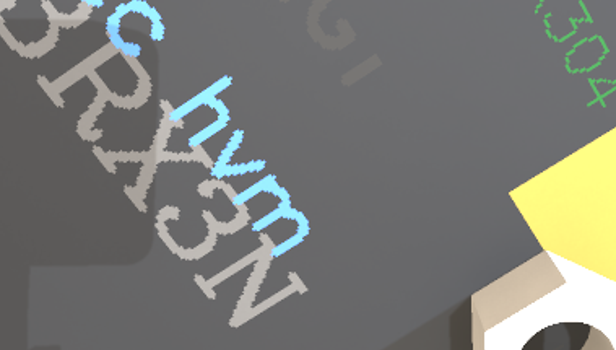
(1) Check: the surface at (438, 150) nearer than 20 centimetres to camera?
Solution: Yes.
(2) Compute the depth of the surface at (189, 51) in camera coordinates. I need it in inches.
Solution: 6.2 inches.
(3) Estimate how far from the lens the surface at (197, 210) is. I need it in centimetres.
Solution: 16.8 centimetres.
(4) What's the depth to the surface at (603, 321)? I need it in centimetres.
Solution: 15.4 centimetres.
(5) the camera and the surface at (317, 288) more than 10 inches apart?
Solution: No.
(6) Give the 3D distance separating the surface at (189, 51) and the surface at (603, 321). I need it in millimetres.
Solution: 96 millimetres.
